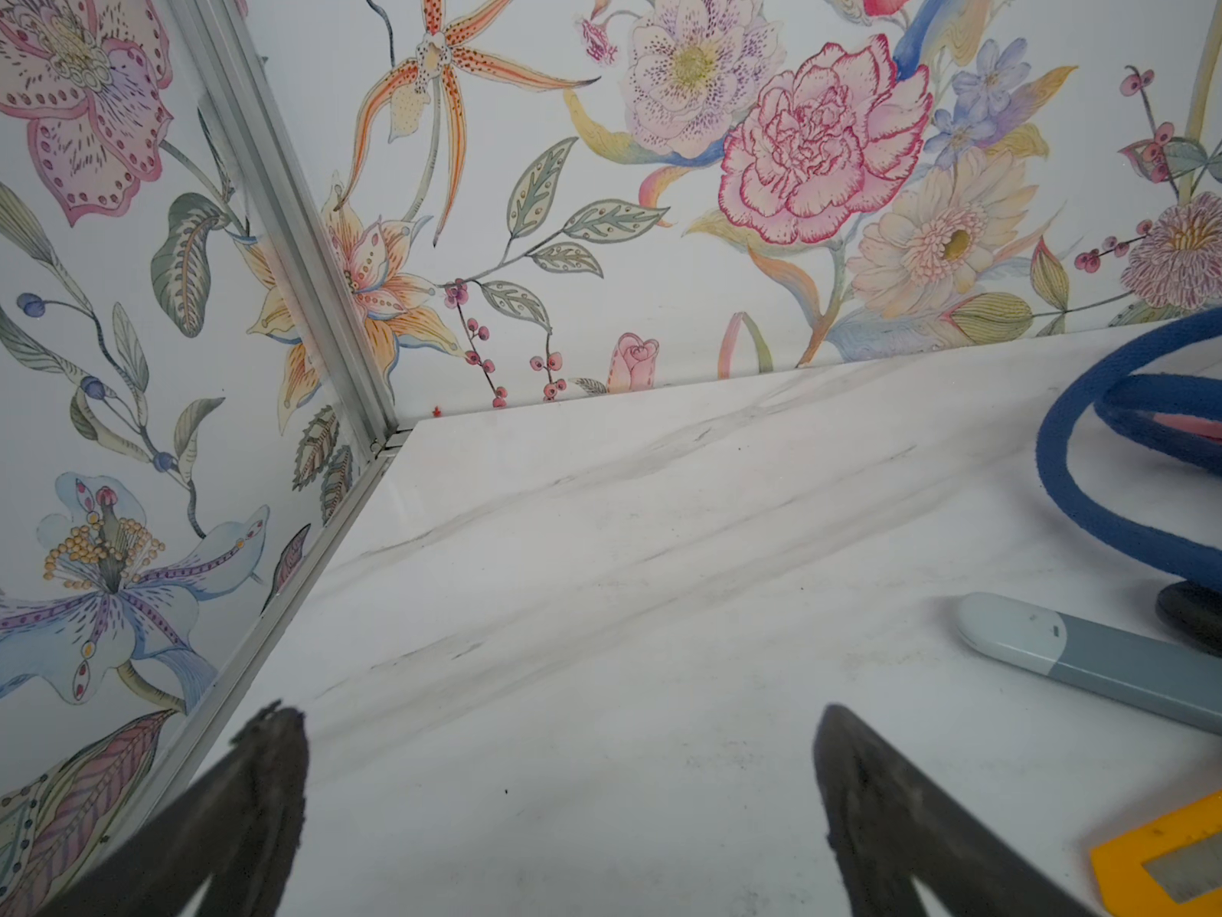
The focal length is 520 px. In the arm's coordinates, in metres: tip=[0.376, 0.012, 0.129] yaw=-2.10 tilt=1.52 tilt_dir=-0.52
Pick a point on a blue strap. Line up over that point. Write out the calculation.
Blue strap: at (1124, 395)
Going straight down, the gripper lands: below the image
Gap right in the image ≈ 0.266 m
Gap up in the image ≈ 0.173 m
Image right, in the arm's axes = (cos(yaw), sin(yaw)) = (cos(-2.10), sin(-2.10)) = (-0.505, -0.863)
Image up, in the arm's axes = (-sin(yaw), cos(yaw)) = (0.863, -0.505)
Move = gap right * image right + gap up * image up = 0.266 * (-0.505, -0.863) + 0.173 * (0.863, -0.505) = (0.015, -0.317) m
New position = tip + move = (0.376, 0.012) + (0.015, -0.317) = (0.391, -0.305) m
Length of the move = sqrt(0.015^2 + (-0.317)^2) = 0.317 m
Already lined up (within 0.02 m)? 0.317 >= 0.02, so no
